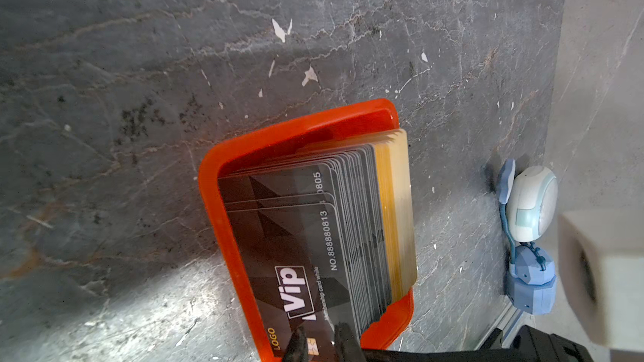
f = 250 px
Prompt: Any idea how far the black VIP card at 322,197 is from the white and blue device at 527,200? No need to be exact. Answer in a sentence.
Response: The direct distance between the black VIP card at 322,197 and the white and blue device at 527,200 works out to 36 centimetres.

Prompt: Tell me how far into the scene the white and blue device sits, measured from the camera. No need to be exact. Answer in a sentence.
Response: The camera's distance to the white and blue device comes out to 34 centimetres.

